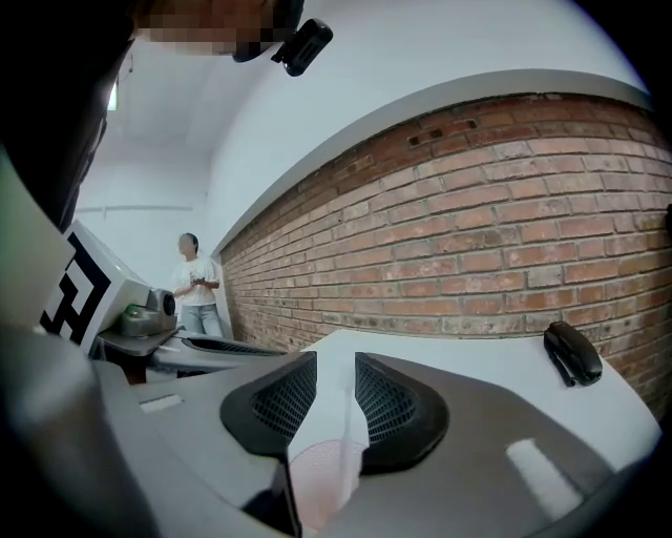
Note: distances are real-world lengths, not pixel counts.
Prompt: Give me the direct distance from point column 322, row 185 to point column 397, row 228.
Response: approx 37.4 centimeters

Prompt: Give me the direct distance from point column 348, row 323 to point column 398, row 242.
Response: approx 35.1 centimeters

Prompt: Give me the direct distance from point column 347, row 164 to point column 446, row 317.
Response: approx 61.9 centimeters

Prompt: Range to point column 446, row 317?
Response: Around 38.2 centimeters.

Prompt: Please report the distance between the lens and point column 398, row 242.
Response: The camera is 45.9 centimeters from point column 398, row 242.

